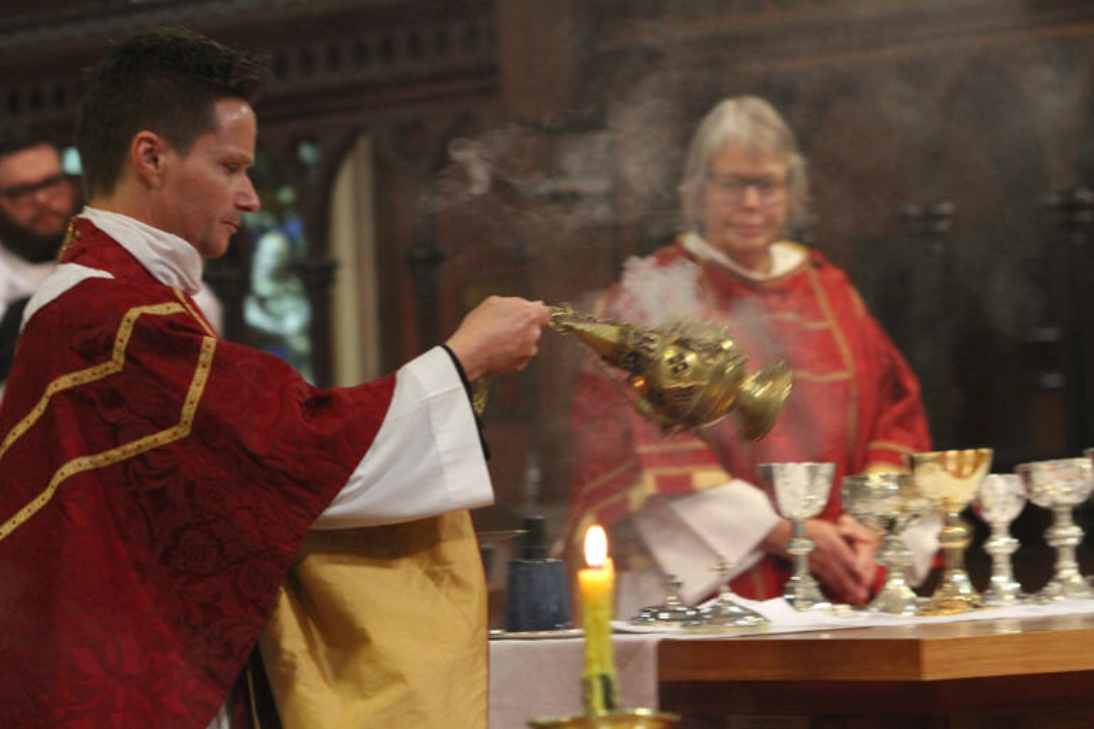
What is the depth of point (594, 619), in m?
2.695
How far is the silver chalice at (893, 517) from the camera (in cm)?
532.8
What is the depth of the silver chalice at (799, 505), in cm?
543.4
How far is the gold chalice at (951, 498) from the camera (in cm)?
530.5
